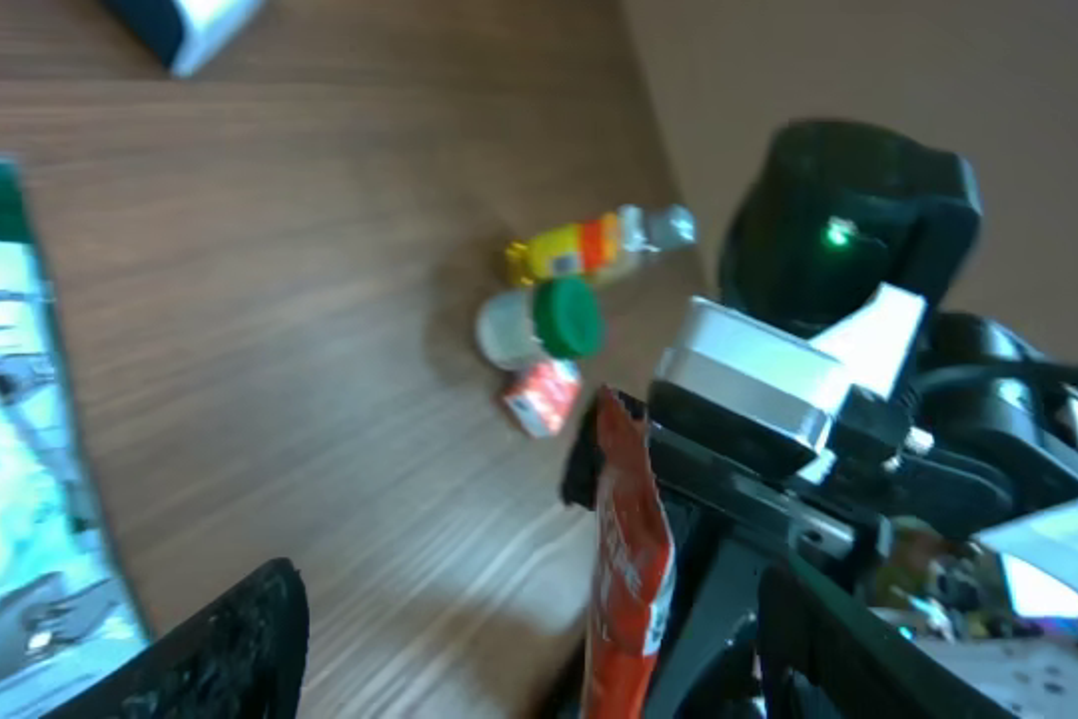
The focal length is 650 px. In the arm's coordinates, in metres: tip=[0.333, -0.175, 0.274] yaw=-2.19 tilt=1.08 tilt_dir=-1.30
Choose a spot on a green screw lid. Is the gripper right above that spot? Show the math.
Green screw lid: pixel (565, 308)
Where the gripper would land: (28, 566)
Error right in the picture ≈ 0.293 m
Error up in the picture ≈ 0.190 m
Picture right, in the arm's axes = (cos(yaw), sin(yaw)) = (cos(-2.19), sin(-2.19)) = (-0.580, -0.814)
Picture up, in the arm's axes = (-sin(yaw), cos(yaw)) = (0.814, -0.580)
Move = error right * picture right + error up * picture up = 0.293 * (-0.580, -0.814) + 0.190 * (0.814, -0.580) = (-0.015, -0.349) m
Target = tip + move = (0.333, -0.175) + (-0.015, -0.349) = (0.318, -0.524) m
Length of the move = sqrt((-0.015)^2 + (-0.349)^2) = 0.349 m
Lined up (within 0.02 m)? 0.349 >= 0.02, so no
